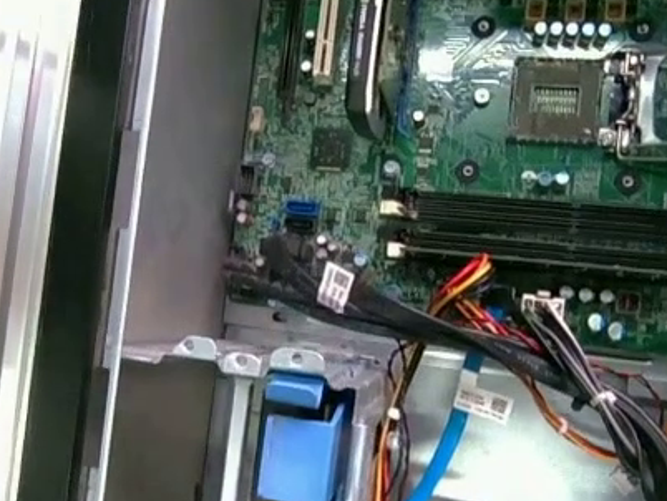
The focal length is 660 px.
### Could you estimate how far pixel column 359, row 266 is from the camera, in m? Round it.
It's about 0.34m away.

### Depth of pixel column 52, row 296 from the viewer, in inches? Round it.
Maybe 8in.

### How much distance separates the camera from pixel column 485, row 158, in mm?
I'd estimate 340mm.

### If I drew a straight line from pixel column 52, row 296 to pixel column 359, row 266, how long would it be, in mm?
About 171mm.

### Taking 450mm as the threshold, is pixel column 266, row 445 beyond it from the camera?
no

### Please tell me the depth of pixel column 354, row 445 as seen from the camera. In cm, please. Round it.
The depth is 21cm.

